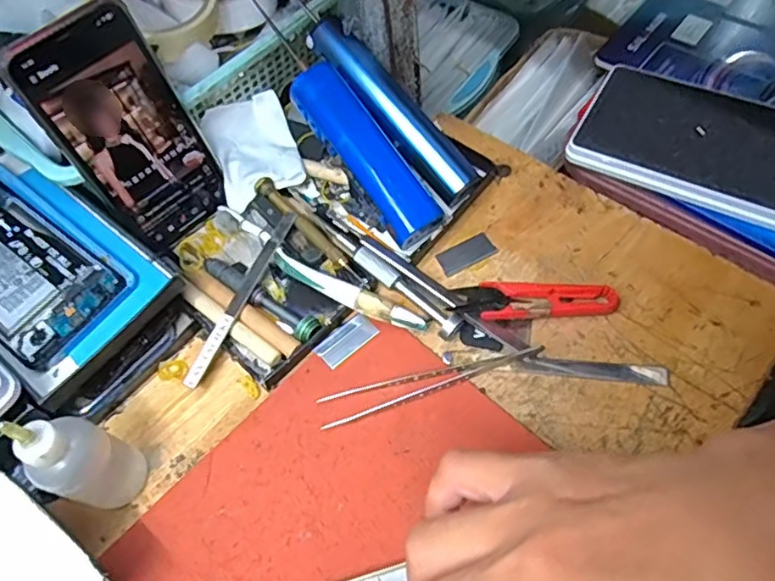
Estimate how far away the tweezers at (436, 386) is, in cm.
35.2
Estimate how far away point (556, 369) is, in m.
0.351
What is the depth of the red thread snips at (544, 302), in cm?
37.0
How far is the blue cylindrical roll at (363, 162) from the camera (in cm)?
40.1
